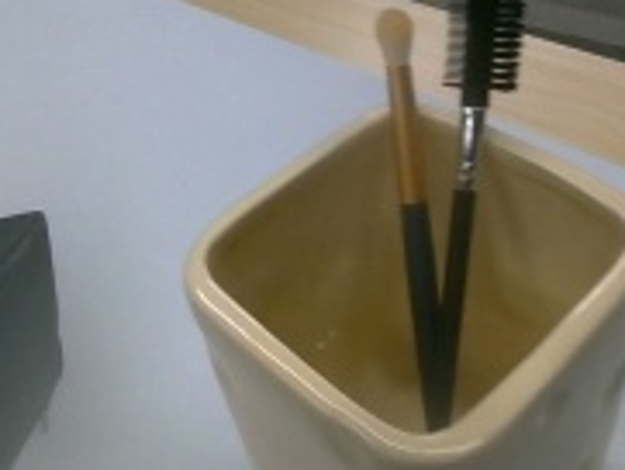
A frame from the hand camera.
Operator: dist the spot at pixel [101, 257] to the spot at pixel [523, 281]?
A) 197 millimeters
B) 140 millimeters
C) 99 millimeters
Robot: A)
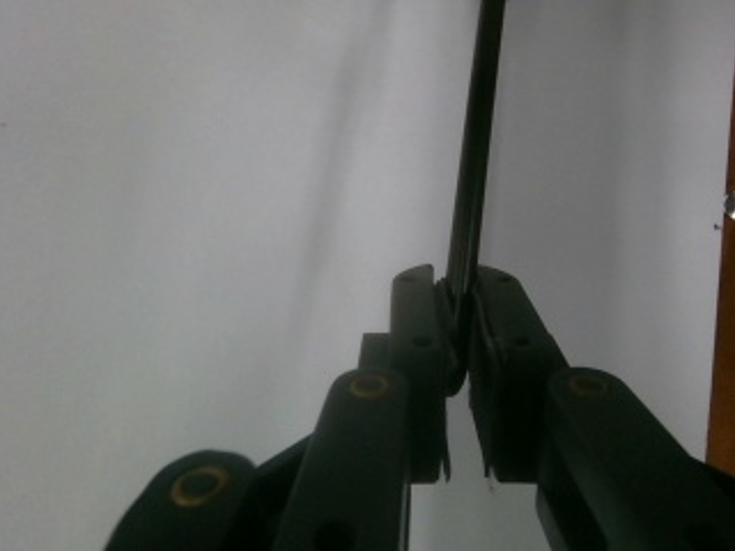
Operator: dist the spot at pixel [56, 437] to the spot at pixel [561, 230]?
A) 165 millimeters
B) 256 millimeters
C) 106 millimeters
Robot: A)
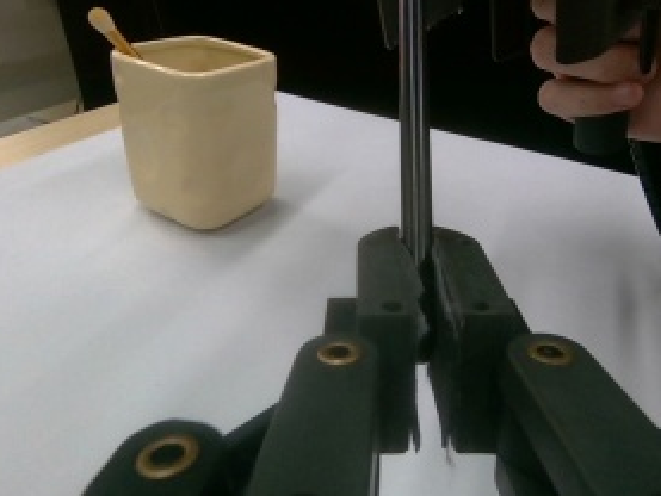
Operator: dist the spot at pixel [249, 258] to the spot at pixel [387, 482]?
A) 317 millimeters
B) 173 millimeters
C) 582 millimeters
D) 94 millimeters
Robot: B)
